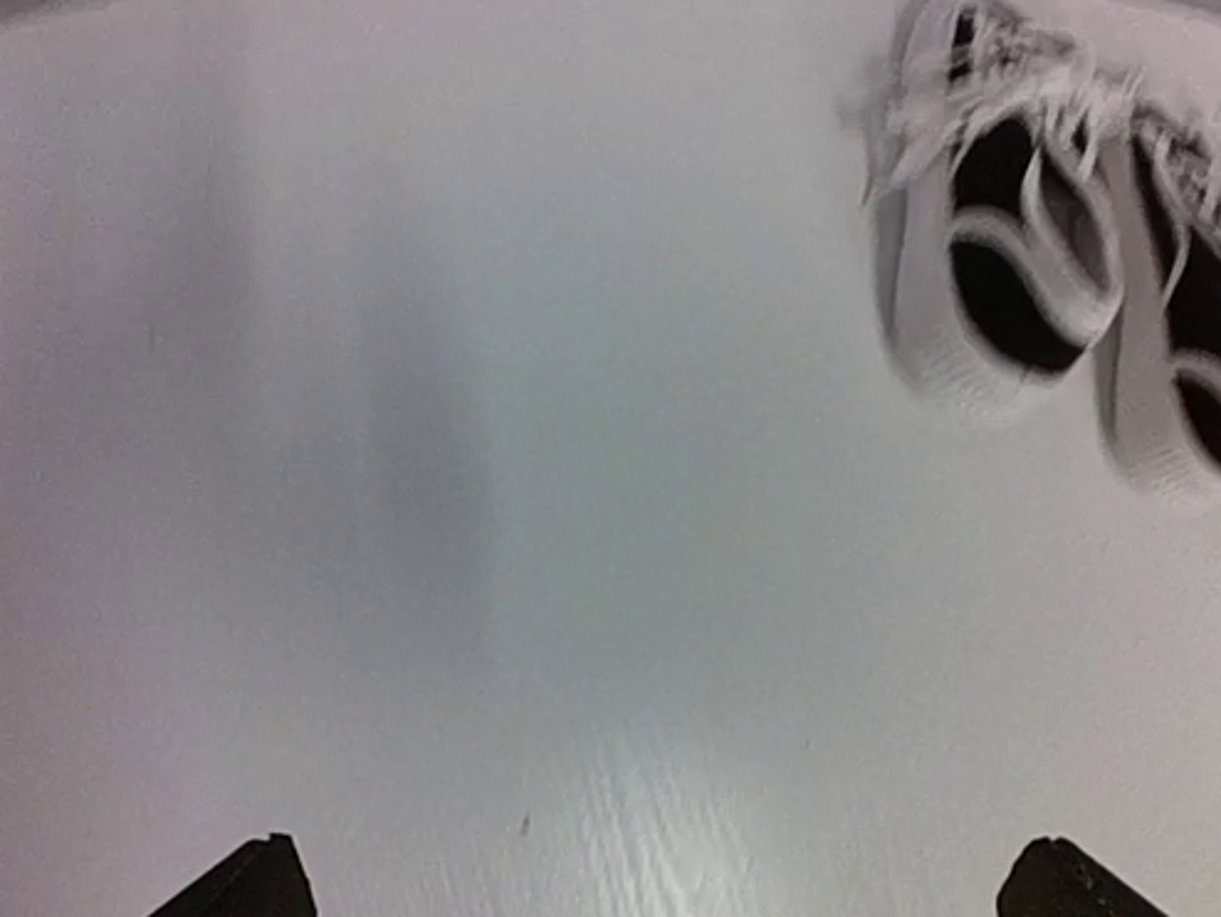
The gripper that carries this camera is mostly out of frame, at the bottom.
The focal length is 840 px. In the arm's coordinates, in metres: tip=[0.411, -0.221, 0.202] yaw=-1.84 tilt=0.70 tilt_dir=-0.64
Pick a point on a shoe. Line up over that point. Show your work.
Shoe: pixel (1207, 414)
Spot straight below the gripper: (503, 723)
Offset right in the picture ≈ 0.290 m
Offset up in the picture ≈ 0.117 m
Picture right, in the arm's axes = (cos(yaw), sin(yaw)) = (cos(-1.84), sin(-1.84)) = (-0.266, -0.964)
Picture up, in the arm's axes = (-sin(yaw), cos(yaw)) = (0.964, -0.266)
Move = offset right × picture right + offset up × picture up = 0.290 × (-0.266, -0.964) + 0.117 × (0.964, -0.266) = (0.036, -0.311) m
New position = tip + move = (0.411, -0.221) + (0.036, -0.311) = (0.447, -0.532) m
Distance to move = √(0.036² + (-0.311)²) = 0.313 m
Lined up to begin with (within 0.02 m)? 0.313 ≥ 0.02, so no
